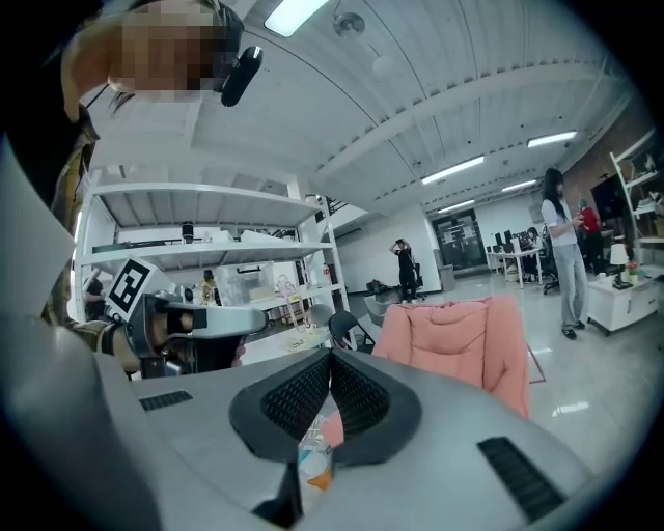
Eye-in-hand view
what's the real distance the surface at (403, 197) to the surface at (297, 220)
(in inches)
About 136.7in

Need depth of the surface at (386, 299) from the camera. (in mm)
About 4524mm

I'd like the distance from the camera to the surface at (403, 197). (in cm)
About 388.7cm

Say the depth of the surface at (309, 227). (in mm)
About 2006mm

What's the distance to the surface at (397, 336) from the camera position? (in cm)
About 72.0cm

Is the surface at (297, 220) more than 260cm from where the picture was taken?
No

